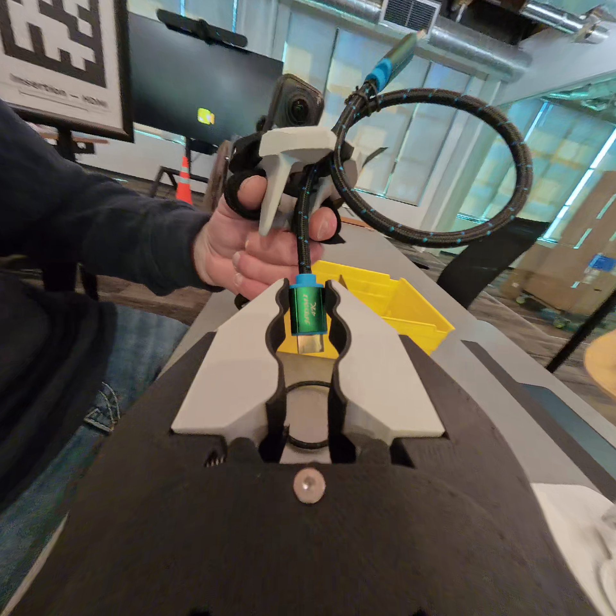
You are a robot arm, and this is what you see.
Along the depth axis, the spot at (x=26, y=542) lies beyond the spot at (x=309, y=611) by sixteen centimetres.
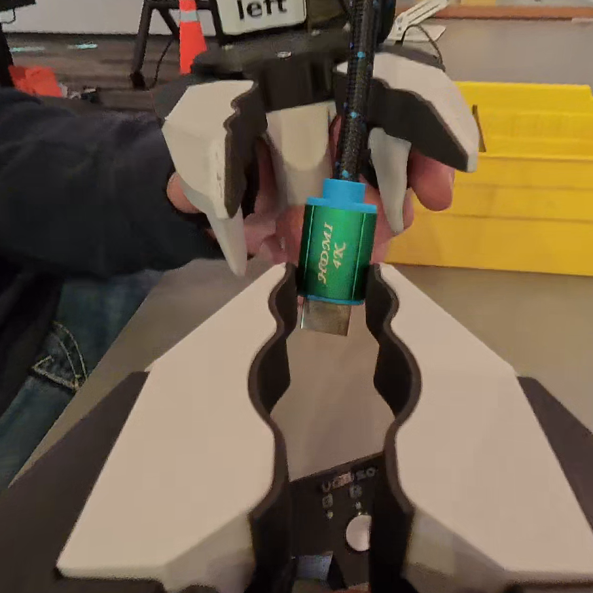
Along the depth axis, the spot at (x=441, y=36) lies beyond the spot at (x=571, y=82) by forty-four centimetres.
